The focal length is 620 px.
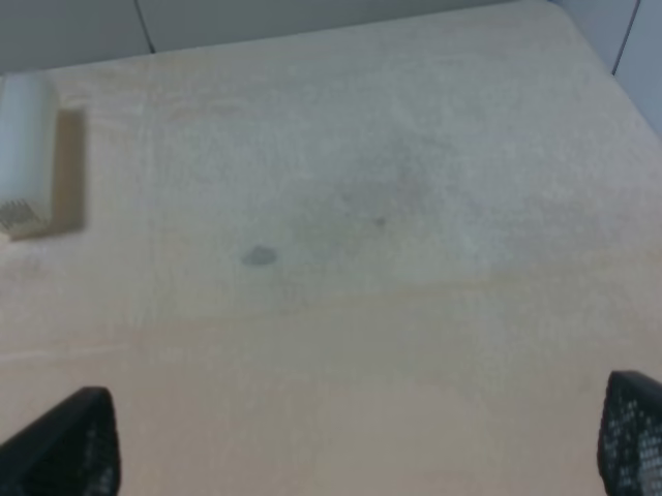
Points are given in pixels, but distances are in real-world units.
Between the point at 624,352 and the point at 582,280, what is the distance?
5.9cm

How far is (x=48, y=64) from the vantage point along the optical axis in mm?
624

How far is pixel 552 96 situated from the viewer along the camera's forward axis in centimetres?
56.5

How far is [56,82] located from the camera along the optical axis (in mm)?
613

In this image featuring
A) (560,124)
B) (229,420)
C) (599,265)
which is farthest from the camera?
(560,124)

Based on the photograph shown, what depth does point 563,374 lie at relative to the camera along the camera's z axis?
391 millimetres

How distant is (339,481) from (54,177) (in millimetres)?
348

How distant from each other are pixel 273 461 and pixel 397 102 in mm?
344

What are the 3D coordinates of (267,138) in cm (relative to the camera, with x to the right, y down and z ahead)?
(-5.4, -10.0, 54.9)

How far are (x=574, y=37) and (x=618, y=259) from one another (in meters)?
0.280

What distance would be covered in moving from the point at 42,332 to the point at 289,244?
0.593ft

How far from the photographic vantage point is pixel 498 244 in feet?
1.510

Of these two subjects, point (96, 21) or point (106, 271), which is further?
point (96, 21)

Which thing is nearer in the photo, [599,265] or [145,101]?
[599,265]

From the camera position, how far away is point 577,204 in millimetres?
481

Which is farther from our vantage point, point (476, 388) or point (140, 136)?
point (140, 136)

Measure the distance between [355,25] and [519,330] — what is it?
387mm

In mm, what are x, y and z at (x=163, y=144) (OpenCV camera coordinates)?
(-144, -95, 550)

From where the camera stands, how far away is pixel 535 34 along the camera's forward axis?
62.7cm

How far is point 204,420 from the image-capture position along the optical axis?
0.385 metres

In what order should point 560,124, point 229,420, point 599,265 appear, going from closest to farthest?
point 229,420, point 599,265, point 560,124

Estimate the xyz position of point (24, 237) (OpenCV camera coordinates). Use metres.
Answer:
(-0.234, -0.011, 0.485)

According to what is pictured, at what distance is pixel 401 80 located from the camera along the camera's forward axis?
23.32 inches
